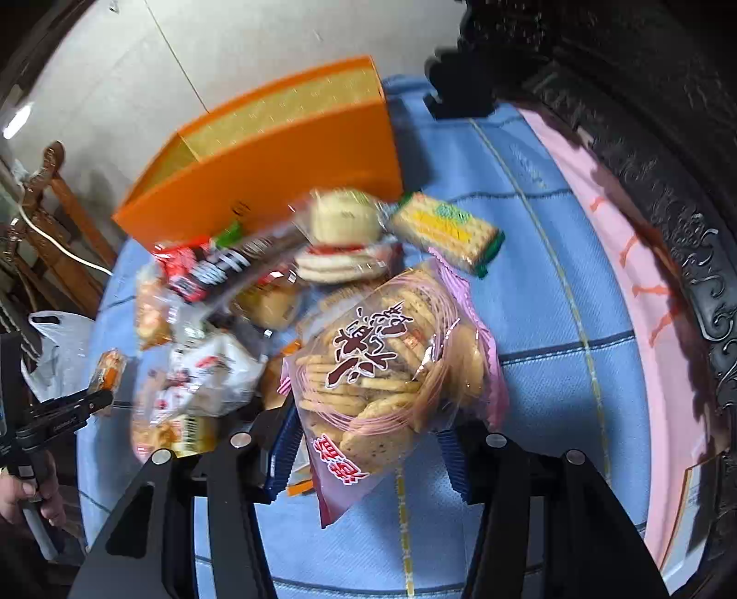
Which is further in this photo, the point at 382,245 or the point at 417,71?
the point at 417,71

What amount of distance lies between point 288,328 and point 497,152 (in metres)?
0.311

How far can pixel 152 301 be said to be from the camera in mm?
209

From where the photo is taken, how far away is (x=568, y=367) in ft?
0.560

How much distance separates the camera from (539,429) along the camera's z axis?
0.159 meters

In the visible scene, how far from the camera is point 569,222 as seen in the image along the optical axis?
0.220 metres

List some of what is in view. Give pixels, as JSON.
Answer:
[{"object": "pink cloth", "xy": [645, 349]}]

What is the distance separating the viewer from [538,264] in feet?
0.691

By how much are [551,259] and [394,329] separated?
197mm

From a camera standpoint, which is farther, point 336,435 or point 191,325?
point 191,325

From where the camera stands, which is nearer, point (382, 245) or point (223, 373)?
point (223, 373)

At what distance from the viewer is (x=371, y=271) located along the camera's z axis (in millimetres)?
200

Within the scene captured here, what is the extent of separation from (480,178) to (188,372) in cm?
31.8

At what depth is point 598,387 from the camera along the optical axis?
0.517 ft

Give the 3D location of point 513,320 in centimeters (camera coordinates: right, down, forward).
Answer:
(10.8, 0.6, 19.6)

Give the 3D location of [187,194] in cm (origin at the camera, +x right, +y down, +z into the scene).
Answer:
(-18.1, -11.7, 22.2)

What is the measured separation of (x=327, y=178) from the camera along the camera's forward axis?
0.234m

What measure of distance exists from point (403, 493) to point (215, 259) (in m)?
0.210
